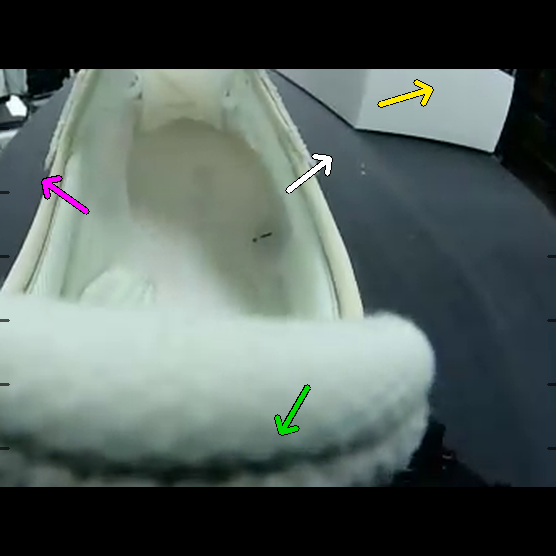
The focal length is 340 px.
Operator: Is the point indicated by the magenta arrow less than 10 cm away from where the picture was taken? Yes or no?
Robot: no
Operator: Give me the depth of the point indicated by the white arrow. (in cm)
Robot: about 31 cm
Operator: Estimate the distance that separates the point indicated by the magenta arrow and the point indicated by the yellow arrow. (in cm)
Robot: about 45 cm
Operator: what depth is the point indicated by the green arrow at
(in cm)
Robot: about 5 cm
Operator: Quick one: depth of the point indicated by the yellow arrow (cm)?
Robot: about 37 cm
